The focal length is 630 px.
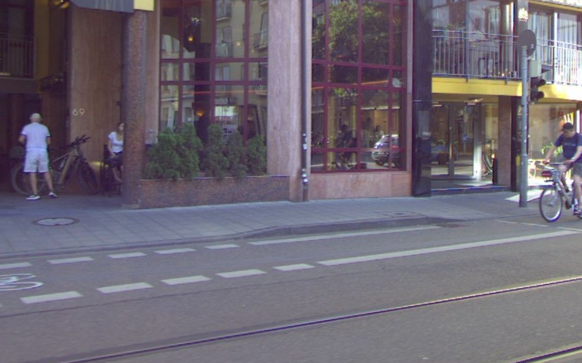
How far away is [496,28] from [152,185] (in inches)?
410

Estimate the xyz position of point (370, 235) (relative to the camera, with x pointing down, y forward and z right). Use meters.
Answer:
(0.77, 9.63, 1.18)

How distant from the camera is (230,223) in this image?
1008cm

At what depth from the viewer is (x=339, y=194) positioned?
535 inches

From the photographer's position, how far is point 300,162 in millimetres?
13248

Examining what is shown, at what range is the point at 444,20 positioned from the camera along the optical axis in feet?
51.9

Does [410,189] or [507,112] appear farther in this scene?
[507,112]

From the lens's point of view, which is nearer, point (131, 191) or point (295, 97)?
point (131, 191)

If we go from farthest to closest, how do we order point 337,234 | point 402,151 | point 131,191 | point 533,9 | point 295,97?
point 533,9
point 402,151
point 295,97
point 131,191
point 337,234

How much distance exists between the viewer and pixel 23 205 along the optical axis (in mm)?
10880

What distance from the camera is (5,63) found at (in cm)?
1634

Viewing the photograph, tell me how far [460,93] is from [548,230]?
8062mm

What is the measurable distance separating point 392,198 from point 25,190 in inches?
305

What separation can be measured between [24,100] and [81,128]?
7180mm

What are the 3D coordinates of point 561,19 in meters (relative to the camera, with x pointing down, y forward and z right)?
(-4.53, 18.27, 7.83)

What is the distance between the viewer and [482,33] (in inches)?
549

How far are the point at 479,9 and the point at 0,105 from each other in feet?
47.4

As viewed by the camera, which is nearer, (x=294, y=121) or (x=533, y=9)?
(x=294, y=121)

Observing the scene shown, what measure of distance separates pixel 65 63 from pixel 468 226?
9.48 meters

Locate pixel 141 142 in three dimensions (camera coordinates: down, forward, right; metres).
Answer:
(-0.73, 11.90, -2.88)

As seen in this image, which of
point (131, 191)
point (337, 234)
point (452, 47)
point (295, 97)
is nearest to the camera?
point (337, 234)

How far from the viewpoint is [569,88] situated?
17257 millimetres

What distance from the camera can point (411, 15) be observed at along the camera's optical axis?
14627 millimetres
